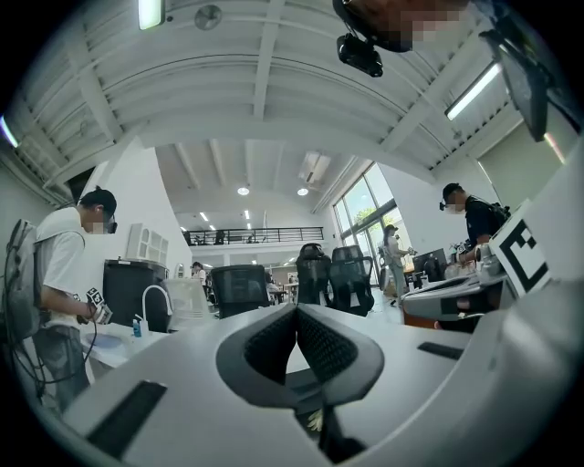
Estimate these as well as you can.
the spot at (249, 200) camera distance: 647 cm
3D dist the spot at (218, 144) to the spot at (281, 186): 333 cm
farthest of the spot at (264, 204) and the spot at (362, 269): The spot at (264, 204)
